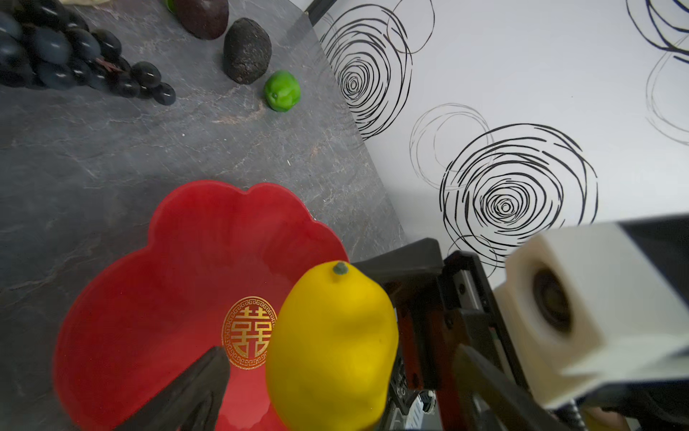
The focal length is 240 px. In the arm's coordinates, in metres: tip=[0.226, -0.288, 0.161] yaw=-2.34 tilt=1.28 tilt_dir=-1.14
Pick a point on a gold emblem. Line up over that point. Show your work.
Gold emblem: at (248, 331)
Where the gripper would land: (342, 354)
Offset right in the picture ≈ 0.047 m (measured in the arm's xy plane; from this camera angle, the point appears left of the landing spot)
Offset up in the picture ≈ 0.039 m
Picture right, in the arm's axes = (cos(yaw), sin(yaw)) = (cos(-2.34), sin(-2.34)) = (-0.696, -0.718)
Picture up, in the arm's axes = (-sin(yaw), cos(yaw)) = (0.718, -0.696)
Move = offset right × picture right + offset up × picture up = 0.047 × (-0.696, -0.718) + 0.039 × (0.718, -0.696) = (-0.005, -0.061) m
New position = tip + move = (0.226, -0.288) + (-0.005, -0.061) = (0.221, -0.349) m
Length of the move = √((-0.005)² + (-0.061)²) = 0.061 m
Lined up before the move (within 0.02 m)? 0.061 ≥ 0.02, so no
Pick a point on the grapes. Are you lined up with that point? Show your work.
Grapes: at (56, 49)
Where the gripper would land: (342, 354)
Offset right in the picture ≈ -0.147 m
Offset up in the picture ≈ 0.147 m
Picture right, in the arm's axes = (cos(yaw), sin(yaw)) = (cos(-2.34), sin(-2.34)) = (-0.696, -0.718)
Picture up, in the arm's axes = (-sin(yaw), cos(yaw)) = (0.718, -0.696)
Move = offset right × picture right + offset up × picture up = -0.147 × (-0.696, -0.718) + 0.147 × (0.718, -0.696) = (0.208, 0.003) m
New position = tip + move = (0.226, -0.288) + (0.208, 0.003) = (0.434, -0.285) m
Length of the move = √(0.208² + 0.003²) = 0.208 m
Lined up (within 0.02 m)? 0.208 ≥ 0.02, so no
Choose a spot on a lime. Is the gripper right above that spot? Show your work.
Lime: at (281, 90)
Where the gripper would land: (342, 354)
Offset right in the picture ≈ -0.002 m
Offset up in the picture ≈ 0.331 m
Picture right, in the arm's axes = (cos(yaw), sin(yaw)) = (cos(-2.34), sin(-2.34)) = (-0.696, -0.718)
Picture up, in the arm's axes = (-sin(yaw), cos(yaw)) = (0.718, -0.696)
Move = offset right × picture right + offset up × picture up = -0.002 × (-0.696, -0.718) + 0.331 × (0.718, -0.696) = (0.239, -0.229) m
New position = tip + move = (0.226, -0.288) + (0.239, -0.229) = (0.465, -0.517) m
Length of the move = √(0.239² + (-0.229)²) = 0.331 m
Lined up (within 0.02 m)? 0.331 ≥ 0.02, so no
